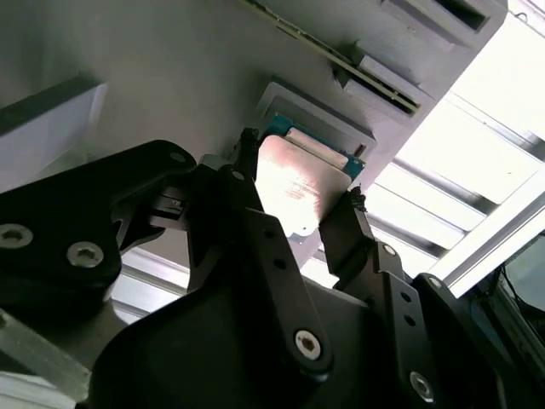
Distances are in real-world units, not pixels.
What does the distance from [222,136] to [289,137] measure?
0.161 feet

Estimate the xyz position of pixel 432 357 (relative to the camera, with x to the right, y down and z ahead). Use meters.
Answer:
(0.036, 0.035, 0.075)

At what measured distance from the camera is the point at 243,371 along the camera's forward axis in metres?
0.061

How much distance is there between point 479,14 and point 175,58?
0.401 feet

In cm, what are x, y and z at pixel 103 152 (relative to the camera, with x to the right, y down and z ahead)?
(-9.0, -2.7, 18.0)

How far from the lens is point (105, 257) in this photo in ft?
0.216

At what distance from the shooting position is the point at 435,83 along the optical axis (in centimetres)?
15.3

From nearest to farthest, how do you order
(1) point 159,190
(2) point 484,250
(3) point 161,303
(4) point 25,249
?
(4) point 25,249
(1) point 159,190
(2) point 484,250
(3) point 161,303

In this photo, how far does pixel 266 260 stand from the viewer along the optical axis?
77 millimetres

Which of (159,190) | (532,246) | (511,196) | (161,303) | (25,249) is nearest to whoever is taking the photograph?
(25,249)

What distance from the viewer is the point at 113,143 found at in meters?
0.177

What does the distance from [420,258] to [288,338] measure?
0.186 m

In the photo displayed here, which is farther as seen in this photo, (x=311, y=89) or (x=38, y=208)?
(x=311, y=89)

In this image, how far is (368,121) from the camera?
164 millimetres

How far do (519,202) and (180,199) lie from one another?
194mm

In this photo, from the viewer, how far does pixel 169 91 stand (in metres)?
0.161

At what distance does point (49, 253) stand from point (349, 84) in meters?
0.116

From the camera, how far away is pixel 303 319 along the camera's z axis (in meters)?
0.066

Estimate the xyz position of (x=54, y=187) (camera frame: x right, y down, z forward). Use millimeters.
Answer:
(-49, -4, 75)

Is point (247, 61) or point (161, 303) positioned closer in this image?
point (247, 61)

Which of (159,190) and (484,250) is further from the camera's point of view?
(484,250)

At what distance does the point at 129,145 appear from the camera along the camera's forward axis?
0.177 m

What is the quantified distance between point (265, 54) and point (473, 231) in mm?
162
